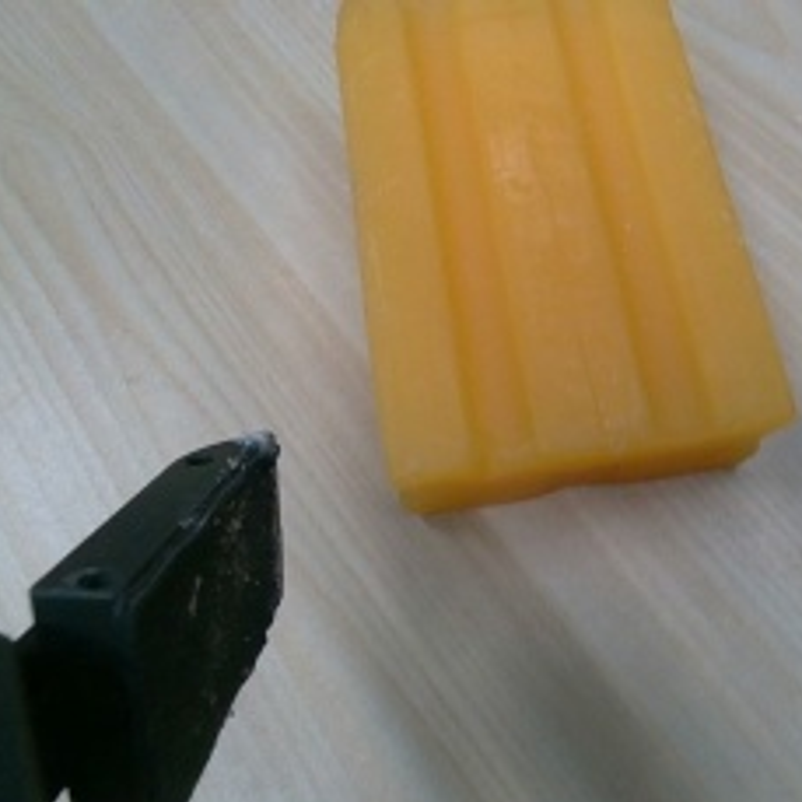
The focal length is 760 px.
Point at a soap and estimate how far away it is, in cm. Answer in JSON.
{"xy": [579, 358], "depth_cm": 13.2}
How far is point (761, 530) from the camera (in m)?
0.152
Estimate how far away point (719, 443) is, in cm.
13.0
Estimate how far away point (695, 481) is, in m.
0.155
